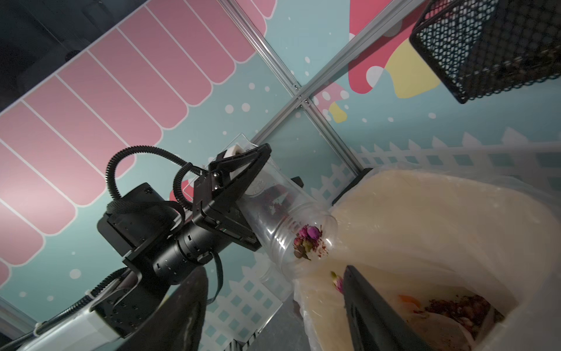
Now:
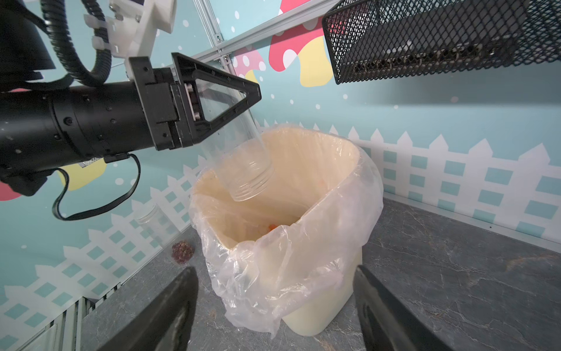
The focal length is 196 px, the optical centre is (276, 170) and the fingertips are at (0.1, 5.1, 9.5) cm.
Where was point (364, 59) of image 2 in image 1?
[512, 58]
